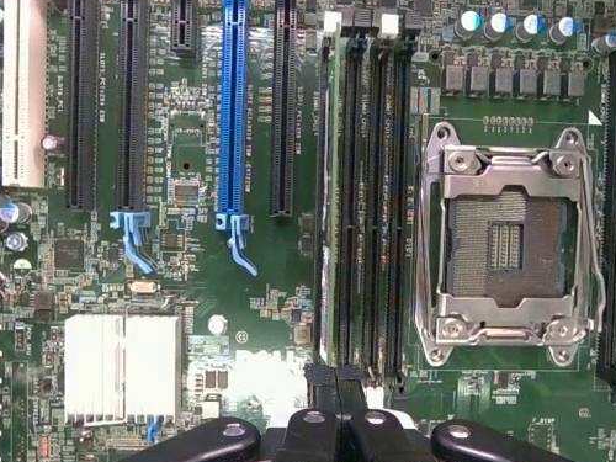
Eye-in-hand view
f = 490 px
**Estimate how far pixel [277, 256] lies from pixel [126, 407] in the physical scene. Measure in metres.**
0.086 m.

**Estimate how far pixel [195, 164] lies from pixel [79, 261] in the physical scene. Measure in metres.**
0.062 m.

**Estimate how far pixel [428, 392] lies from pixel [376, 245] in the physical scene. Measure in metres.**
0.067 m.

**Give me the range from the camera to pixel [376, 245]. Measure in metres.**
0.203 m.

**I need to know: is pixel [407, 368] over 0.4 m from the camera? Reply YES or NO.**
NO.

